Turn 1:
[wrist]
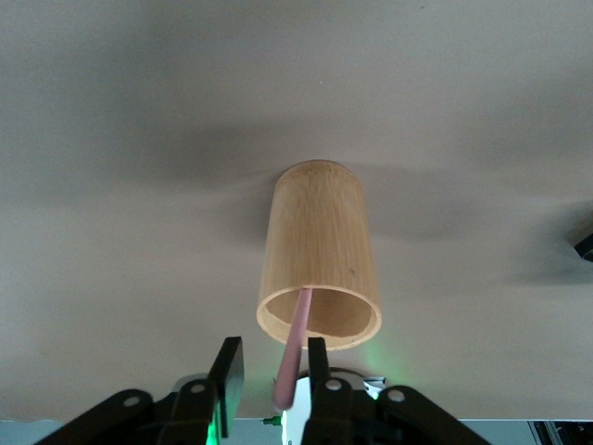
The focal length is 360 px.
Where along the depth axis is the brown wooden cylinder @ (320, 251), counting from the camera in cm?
Approximately 23.2 cm.
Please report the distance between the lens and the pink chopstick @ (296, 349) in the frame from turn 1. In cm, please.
That's 17.3 cm.
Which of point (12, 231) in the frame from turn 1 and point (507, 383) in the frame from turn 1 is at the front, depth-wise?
Point (12, 231) in the frame from turn 1 is nearer the lens.
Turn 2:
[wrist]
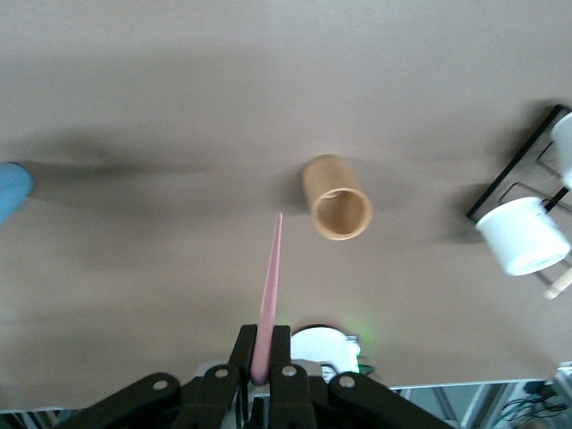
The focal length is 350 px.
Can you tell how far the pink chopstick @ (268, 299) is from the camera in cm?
The camera is 17.4 cm from the pink chopstick @ (268, 299).
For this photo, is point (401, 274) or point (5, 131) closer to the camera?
Point (5, 131) is in front.
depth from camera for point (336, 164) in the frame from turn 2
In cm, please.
Somewhere near 52.1 cm.
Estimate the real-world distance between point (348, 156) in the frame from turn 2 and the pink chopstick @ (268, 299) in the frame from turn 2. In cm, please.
About 42.3 cm, straight-line.
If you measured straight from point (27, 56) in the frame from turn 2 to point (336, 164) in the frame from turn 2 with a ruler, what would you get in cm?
Close to 44.8 cm.
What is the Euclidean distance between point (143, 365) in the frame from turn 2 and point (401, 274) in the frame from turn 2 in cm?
Estimated: 61.4 cm.
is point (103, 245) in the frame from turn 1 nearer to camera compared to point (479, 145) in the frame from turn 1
No.
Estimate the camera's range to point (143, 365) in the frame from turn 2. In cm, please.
Approximately 79.1 cm.
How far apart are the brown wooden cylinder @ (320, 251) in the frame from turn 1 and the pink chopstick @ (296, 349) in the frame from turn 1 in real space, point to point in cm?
I'd say 7.4 cm.
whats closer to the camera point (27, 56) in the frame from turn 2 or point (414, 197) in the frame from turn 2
That's point (27, 56) in the frame from turn 2.
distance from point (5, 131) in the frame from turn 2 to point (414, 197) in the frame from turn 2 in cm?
About 65.3 cm.
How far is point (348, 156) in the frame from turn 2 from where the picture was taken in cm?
56.0 cm or so.
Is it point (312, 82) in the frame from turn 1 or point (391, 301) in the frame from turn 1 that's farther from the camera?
Probably point (391, 301) in the frame from turn 1.
